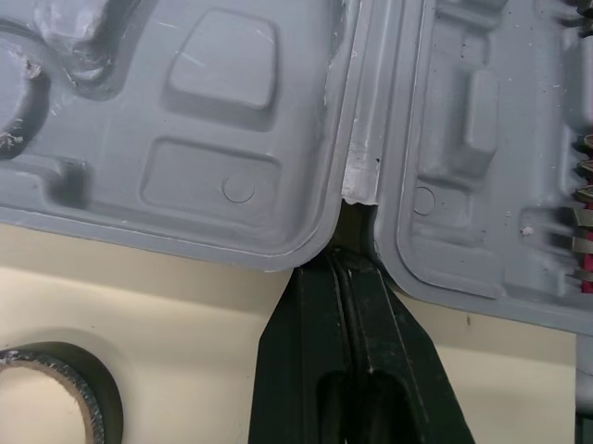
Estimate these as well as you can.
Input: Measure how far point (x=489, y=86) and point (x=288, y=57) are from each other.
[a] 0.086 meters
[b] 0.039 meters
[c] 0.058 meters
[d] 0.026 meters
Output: [c] 0.058 meters
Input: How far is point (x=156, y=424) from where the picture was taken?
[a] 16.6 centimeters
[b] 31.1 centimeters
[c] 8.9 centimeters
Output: [c] 8.9 centimeters
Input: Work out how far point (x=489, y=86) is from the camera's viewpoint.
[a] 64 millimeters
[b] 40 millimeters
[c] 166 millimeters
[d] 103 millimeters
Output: [d] 103 millimeters
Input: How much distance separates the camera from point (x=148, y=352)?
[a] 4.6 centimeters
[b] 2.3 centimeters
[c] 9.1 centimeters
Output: [c] 9.1 centimeters
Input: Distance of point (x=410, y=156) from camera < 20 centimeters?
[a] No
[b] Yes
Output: [b] Yes
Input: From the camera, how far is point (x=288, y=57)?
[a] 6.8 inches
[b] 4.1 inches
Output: [b] 4.1 inches
